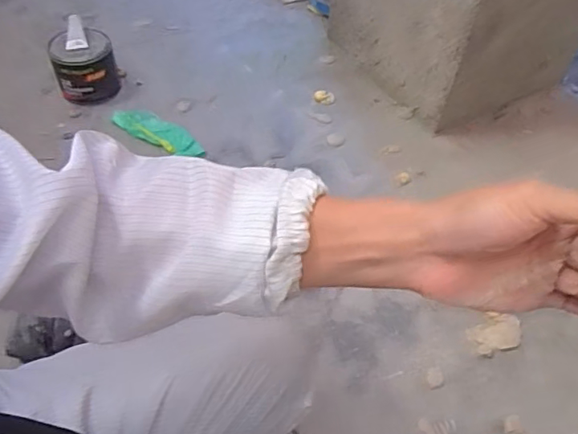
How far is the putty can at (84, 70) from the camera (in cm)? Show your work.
Endpoints: (65, 31), (84, 104)
Actual size ≈ 19.7 cm
Size in pixels = √((84 - 65)² + (104 - 31)²) = 75 px
Focal length ≈ 530 px
Distance = focal length · actual size / size in pixels = 530 · 19.7 / 75 = 139.2 cm
